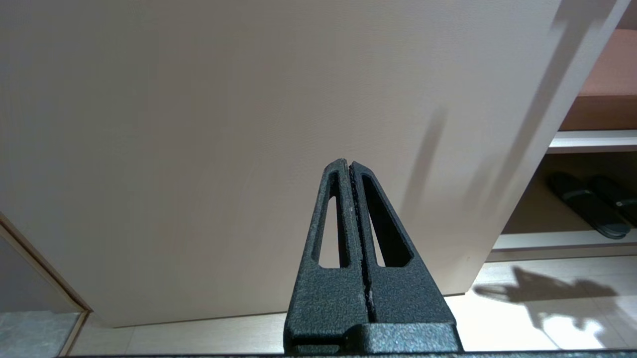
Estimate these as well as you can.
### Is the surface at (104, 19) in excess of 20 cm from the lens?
Yep

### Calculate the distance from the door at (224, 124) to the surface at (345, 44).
20.1 cm

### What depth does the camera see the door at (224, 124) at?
46.4 cm

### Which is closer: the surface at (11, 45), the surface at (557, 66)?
The surface at (11, 45)

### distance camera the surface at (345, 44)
41.0 cm

